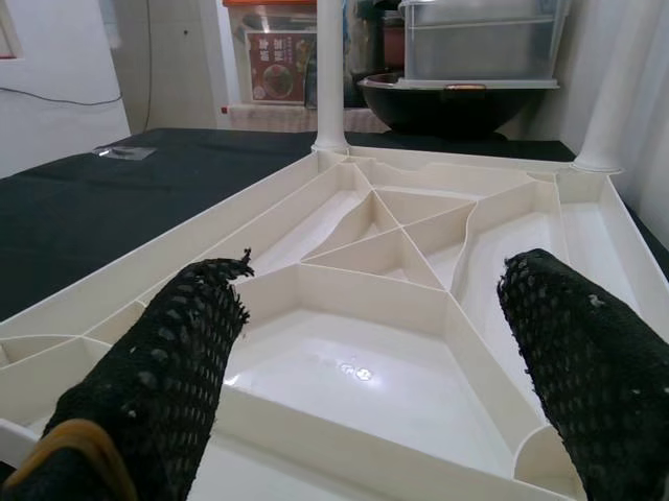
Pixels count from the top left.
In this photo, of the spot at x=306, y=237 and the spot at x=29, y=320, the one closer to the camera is the spot at x=29, y=320.
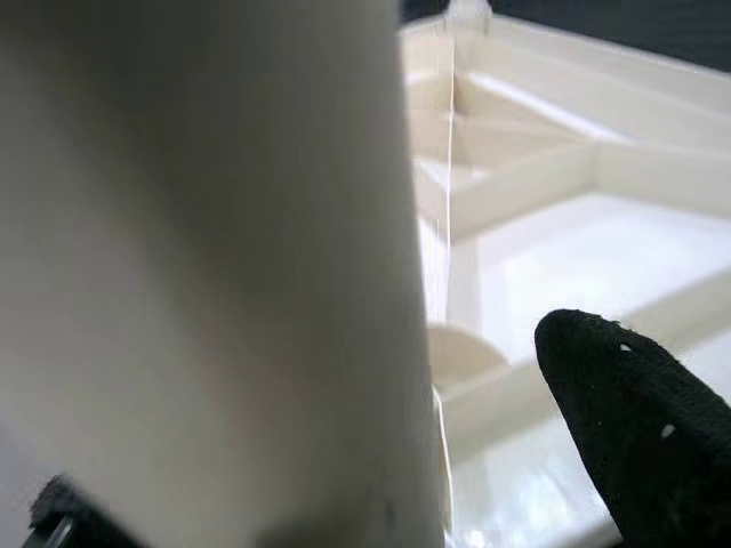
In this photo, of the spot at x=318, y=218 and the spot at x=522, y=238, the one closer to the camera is the spot at x=318, y=218.
